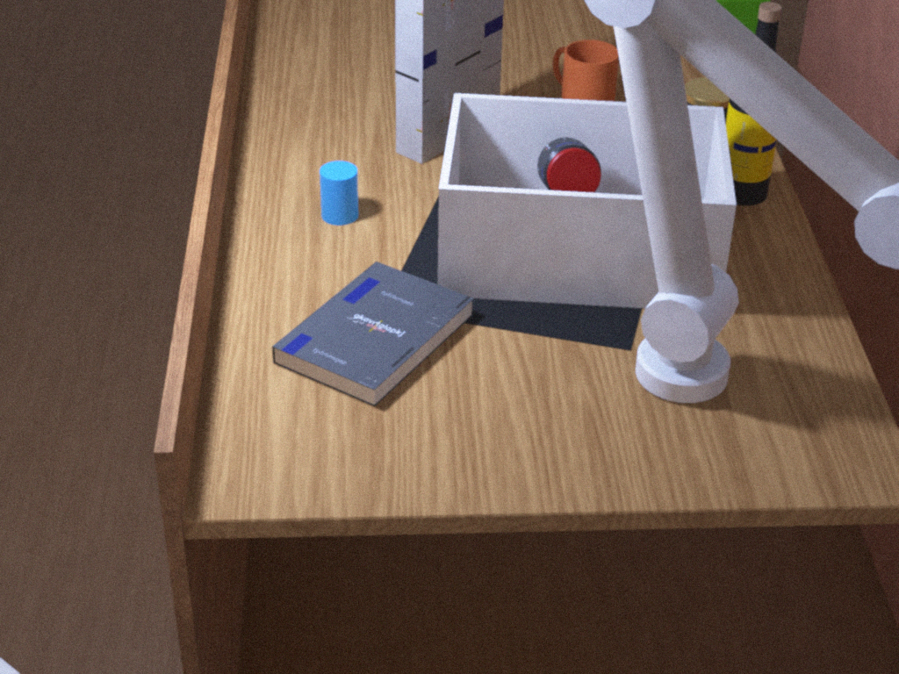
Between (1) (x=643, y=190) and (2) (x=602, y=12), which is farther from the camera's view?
(1) (x=643, y=190)

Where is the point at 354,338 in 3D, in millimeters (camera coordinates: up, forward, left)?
(-2, 1943, 121)

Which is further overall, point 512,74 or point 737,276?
point 512,74

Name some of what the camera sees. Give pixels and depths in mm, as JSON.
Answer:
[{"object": "mug", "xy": [587, 70], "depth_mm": 2411}, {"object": "jar", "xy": [569, 167], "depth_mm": 2074}]

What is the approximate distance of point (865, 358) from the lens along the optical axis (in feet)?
6.470

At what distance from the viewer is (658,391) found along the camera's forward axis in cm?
189.3

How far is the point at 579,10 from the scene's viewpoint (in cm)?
279.4

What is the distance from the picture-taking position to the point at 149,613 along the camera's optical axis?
243.9cm

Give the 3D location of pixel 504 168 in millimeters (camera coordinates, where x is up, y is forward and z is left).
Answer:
(245, 2227, -80)

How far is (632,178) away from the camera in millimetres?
2220

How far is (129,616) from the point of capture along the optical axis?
2.432 meters

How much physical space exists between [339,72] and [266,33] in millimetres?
198

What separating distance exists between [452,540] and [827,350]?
83.7 centimetres

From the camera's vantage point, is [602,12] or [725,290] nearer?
[602,12]

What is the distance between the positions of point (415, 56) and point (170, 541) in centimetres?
87.4

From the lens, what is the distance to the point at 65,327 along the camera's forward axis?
304.1 cm

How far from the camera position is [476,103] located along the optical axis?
216.7 centimetres

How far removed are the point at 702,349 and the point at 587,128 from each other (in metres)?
0.476
